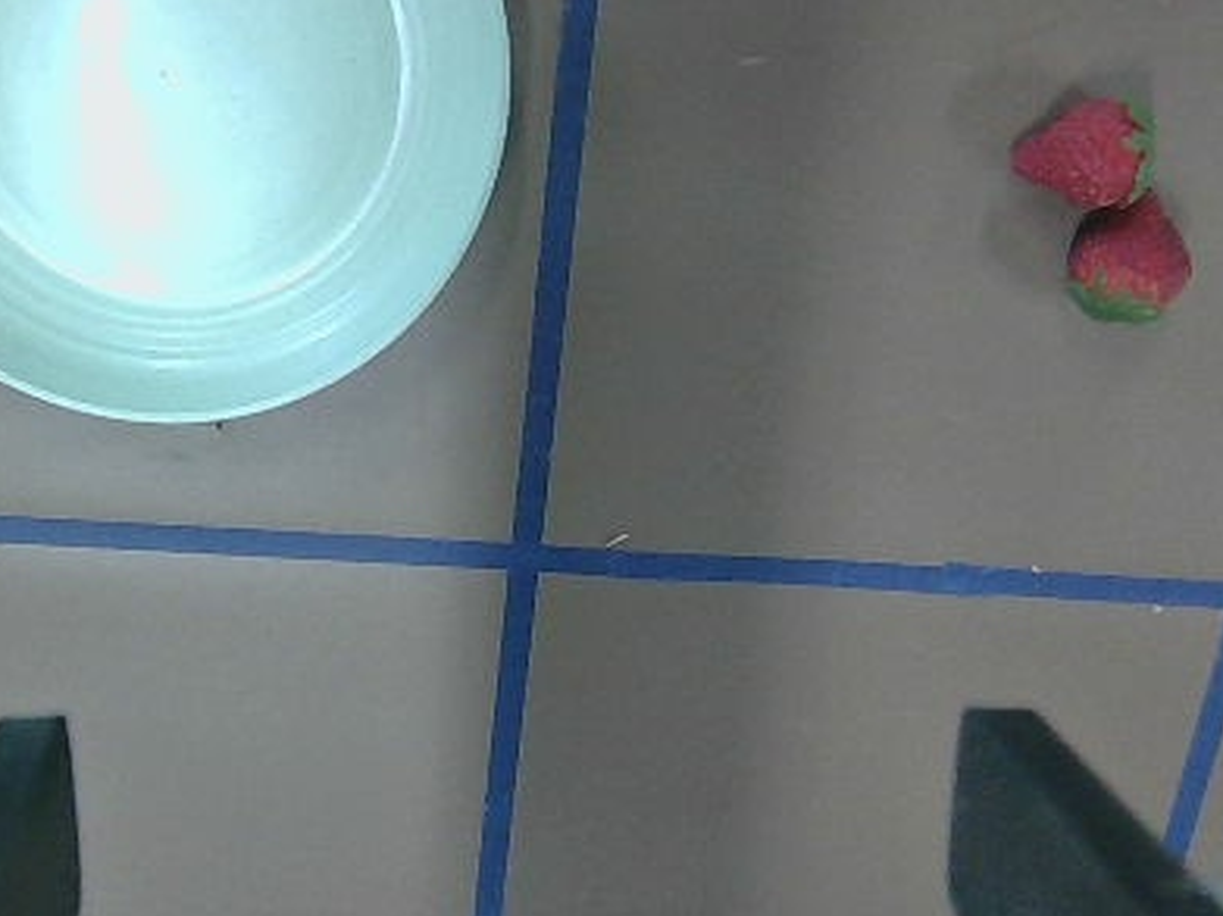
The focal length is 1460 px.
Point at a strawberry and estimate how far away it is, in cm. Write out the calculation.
Location: (1093, 154)
Edge pixels: (1083, 101), (1083, 207)
Span in pixels = 207 - 101 = 106 px
Real span: about 3.0 cm
Distance = focal length * real span / span in pixels = 1460 * 3.0 / 106 = 41.3 cm
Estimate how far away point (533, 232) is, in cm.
43.7
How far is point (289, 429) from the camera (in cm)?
46.0
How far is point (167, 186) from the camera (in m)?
0.427
